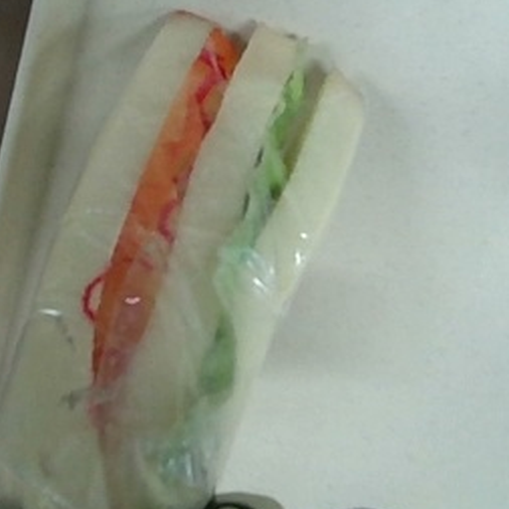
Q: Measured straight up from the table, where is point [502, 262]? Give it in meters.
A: 0.000
